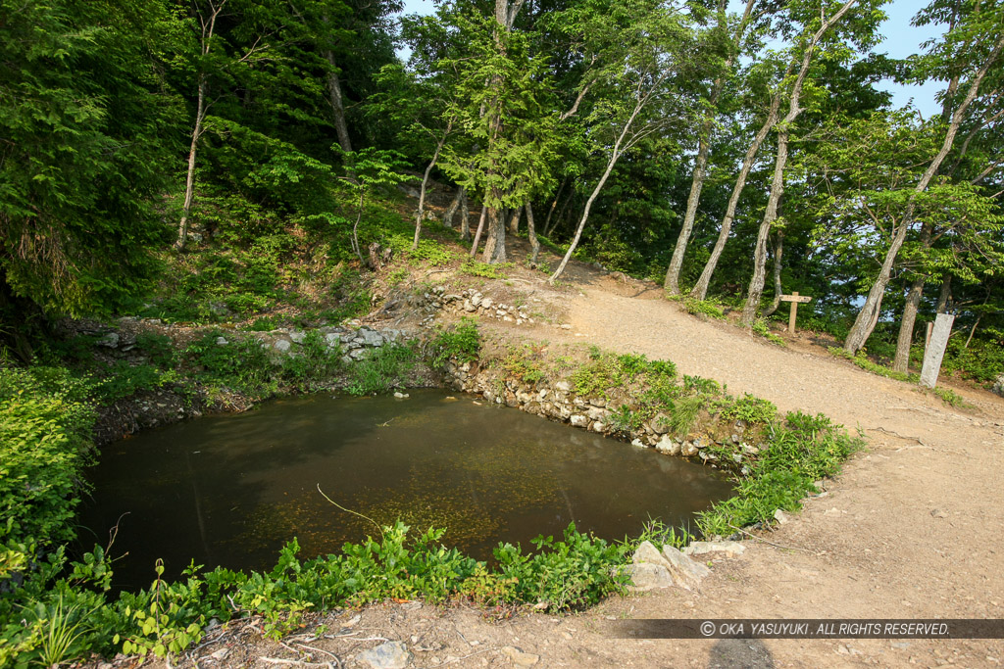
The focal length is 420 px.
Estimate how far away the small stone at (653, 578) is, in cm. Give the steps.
Opposite edges: (630, 577), (672, 577)
True span ≈ 33.6 cm
Apparent span = 672 − 630 = 42 px
Distance = focal length × true span ÷ apparent span = 420 × 33.6 ÷ 42 = 336.0 cm
